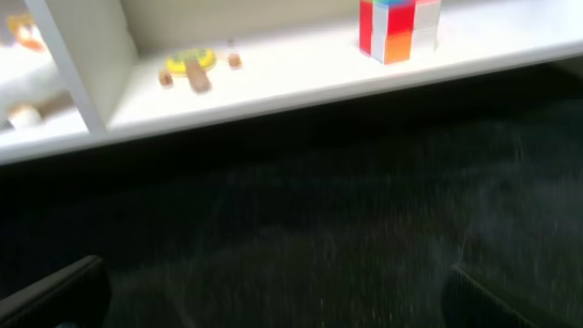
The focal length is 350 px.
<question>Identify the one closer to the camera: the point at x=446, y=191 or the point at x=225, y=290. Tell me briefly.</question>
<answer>The point at x=225, y=290 is the nearer one.</answer>
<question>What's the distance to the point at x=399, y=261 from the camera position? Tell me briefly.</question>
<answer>25.3 cm from the camera.</answer>
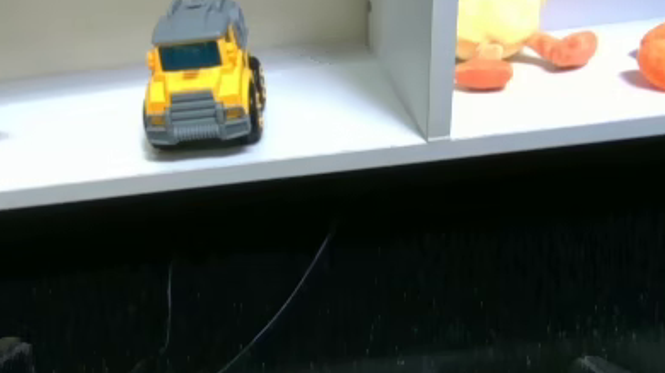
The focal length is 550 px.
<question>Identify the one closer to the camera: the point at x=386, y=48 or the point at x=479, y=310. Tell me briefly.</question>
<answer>The point at x=479, y=310 is the nearer one.</answer>
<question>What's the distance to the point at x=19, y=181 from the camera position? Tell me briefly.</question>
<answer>30.2 cm from the camera.</answer>
